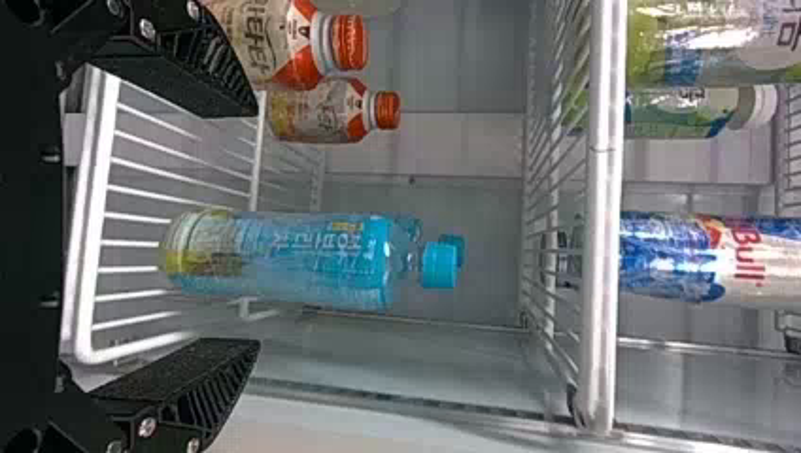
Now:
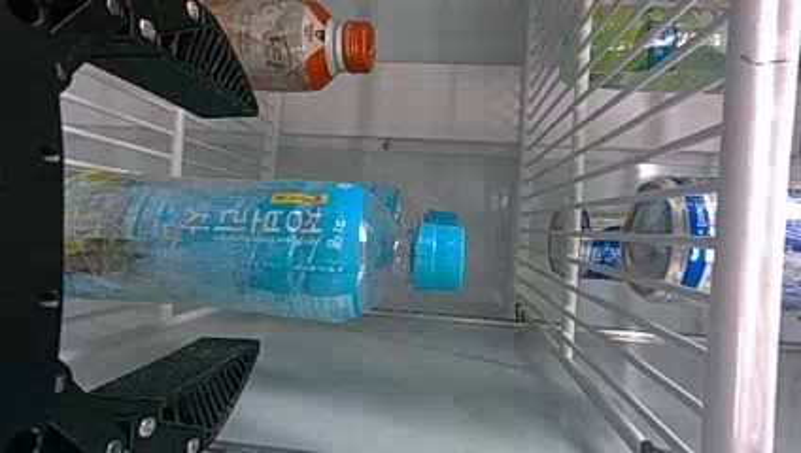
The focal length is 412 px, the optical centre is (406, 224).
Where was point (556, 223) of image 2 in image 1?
[544, 243]
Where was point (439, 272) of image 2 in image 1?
[438, 276]
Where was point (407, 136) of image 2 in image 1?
[428, 173]
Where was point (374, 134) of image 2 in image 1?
[402, 172]
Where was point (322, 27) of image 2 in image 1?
[360, 97]
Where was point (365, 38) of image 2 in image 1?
[392, 104]
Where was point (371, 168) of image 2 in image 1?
[399, 200]
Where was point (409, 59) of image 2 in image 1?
[430, 109]
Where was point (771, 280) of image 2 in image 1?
[610, 271]
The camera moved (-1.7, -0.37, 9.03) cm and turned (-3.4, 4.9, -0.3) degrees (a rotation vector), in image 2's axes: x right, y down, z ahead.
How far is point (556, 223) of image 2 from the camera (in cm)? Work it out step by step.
Same point in image 1: (544, 243)
Lens distortion: small
Corrected for the turn = (544, 243) rotated by (3.4, -4.9, 0.3) degrees = (506, 219)
Disparity in x = 506 - 556 = -50 px
Pixels from centre = 506 - 406 = 100 px
Depth = (focal length * move right - pixels from centre * move ahead) / disparity = (412 * (-1.7) - 100 * 9.03) / (-50) = (-700.4 - 903) / (-50) = -1603.4 / (-50) = 32.1 cm
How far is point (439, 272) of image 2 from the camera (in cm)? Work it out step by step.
Same point in image 1: (438, 276)
Lens distortion: small
Corrected for the turn = (438, 276) rotated by (3.4, -4.9, 0.3) degrees = (402, 251)
Disparity in x = 402 - 439 = -37 px
Pixels from centre = 402 - 406 = -4 px
Depth = (focal length * move right - pixels from centre * move ahead) / disparity = (412 * (-1.7) - (-4) * 9.03) / (-37) = (-700.4 - (-36.12)) / (-37) = -664.28 / (-37) = 18.0 cm
